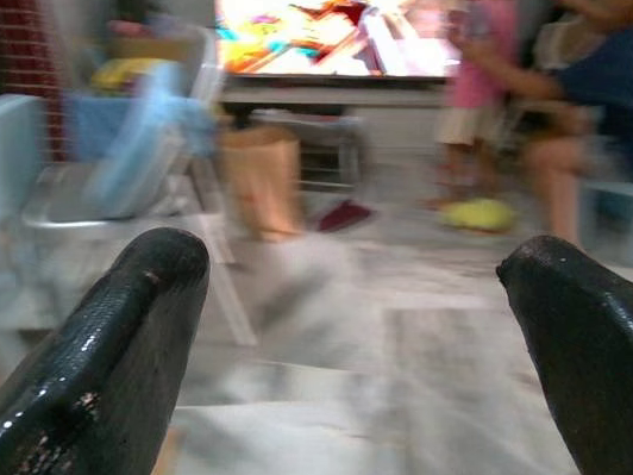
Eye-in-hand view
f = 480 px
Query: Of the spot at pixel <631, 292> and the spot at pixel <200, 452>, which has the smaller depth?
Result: The spot at pixel <631, 292>
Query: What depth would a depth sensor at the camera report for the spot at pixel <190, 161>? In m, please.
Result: 1.037 m
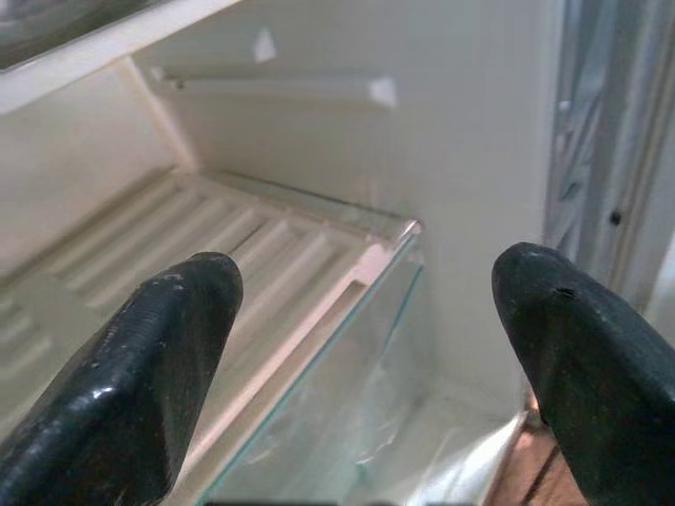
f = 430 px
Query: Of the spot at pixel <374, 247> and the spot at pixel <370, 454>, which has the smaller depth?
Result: The spot at pixel <374, 247>
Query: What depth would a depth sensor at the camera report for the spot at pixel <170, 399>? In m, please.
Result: 0.067 m
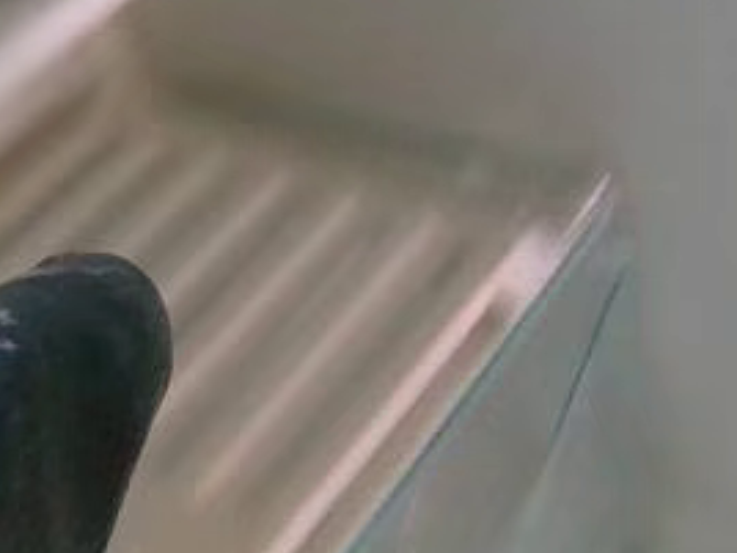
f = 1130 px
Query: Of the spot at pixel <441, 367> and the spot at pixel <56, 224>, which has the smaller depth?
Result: The spot at pixel <441, 367>
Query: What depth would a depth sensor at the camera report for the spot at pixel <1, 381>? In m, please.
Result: 0.071 m
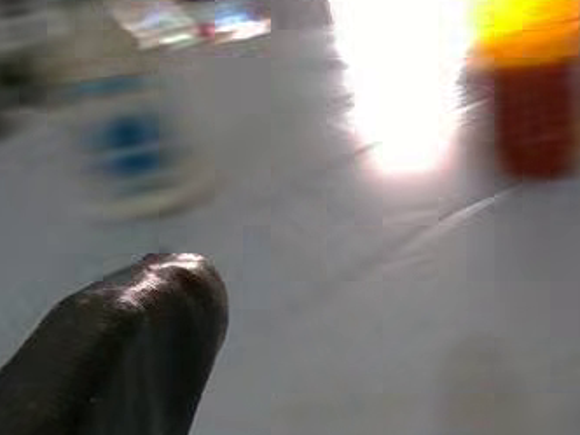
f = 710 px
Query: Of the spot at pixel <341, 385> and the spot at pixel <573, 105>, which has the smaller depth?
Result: The spot at pixel <341, 385>
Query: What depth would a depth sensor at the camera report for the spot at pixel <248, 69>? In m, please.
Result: 0.785 m
